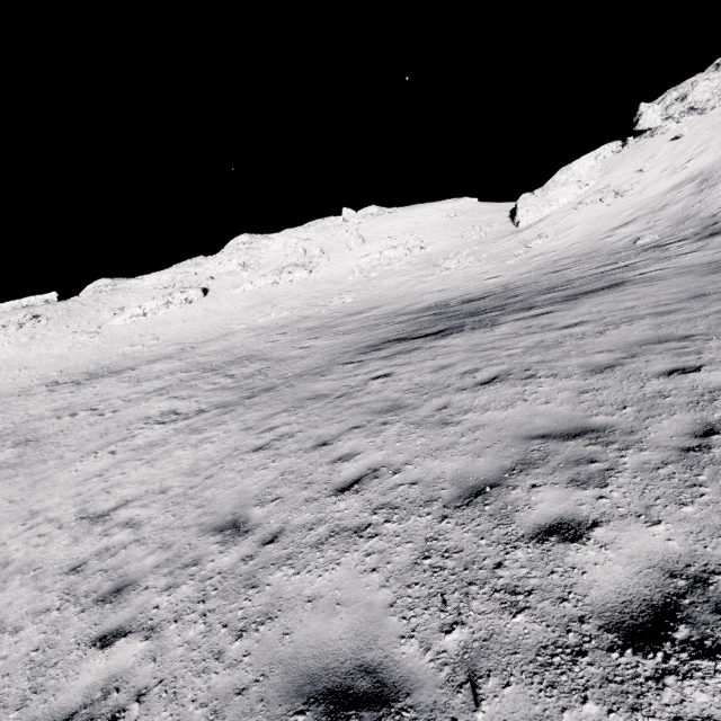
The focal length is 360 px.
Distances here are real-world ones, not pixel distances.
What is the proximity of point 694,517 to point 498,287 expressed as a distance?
25.3 metres

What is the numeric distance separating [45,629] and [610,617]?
778cm

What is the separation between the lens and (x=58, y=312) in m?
50.8

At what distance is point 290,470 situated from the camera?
7.50 meters

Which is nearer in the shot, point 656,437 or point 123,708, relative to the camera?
point 123,708

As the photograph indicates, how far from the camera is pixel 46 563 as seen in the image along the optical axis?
789 cm

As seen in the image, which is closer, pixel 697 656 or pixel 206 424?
pixel 697 656

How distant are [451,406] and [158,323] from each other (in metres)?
48.2

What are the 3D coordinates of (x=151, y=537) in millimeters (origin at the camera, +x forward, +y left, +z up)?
(7137, 4137, -3513)

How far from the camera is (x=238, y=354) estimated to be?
27797 mm

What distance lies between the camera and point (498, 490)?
4.55 metres

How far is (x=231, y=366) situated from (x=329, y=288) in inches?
983

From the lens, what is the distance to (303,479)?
6.90 meters

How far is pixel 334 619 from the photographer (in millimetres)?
3762

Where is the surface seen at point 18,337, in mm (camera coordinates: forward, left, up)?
(44688, 42383, 2863)

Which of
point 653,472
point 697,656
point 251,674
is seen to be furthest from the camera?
point 653,472

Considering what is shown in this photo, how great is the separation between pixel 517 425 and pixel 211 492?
6532mm

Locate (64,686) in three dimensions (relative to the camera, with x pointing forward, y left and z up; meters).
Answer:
(4.38, 3.59, -3.96)

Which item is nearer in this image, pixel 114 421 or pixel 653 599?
pixel 653 599

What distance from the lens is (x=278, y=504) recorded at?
6402 millimetres

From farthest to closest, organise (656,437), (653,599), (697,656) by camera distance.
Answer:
(656,437) → (653,599) → (697,656)

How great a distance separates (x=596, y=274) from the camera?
2078 cm

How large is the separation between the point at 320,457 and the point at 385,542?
3.21 meters
